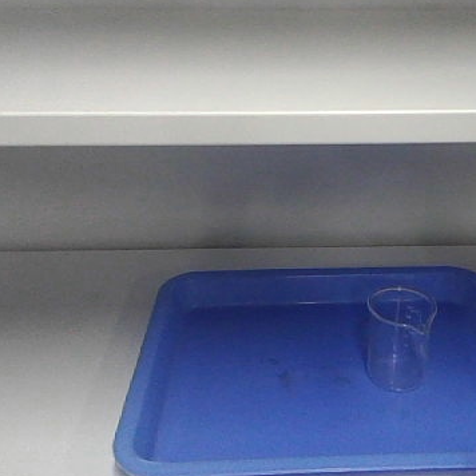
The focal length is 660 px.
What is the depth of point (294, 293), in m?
0.678
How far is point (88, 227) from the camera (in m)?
0.790
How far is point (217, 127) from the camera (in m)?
0.361
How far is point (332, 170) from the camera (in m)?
0.772
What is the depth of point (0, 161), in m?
0.751
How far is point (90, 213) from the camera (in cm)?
78.2
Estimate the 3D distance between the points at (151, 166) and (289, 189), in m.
0.161
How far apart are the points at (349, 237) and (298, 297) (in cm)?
15.5
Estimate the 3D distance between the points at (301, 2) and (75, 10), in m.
0.234
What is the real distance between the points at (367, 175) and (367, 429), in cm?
33.4
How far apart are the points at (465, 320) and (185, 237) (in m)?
0.350
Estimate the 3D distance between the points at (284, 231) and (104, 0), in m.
0.325
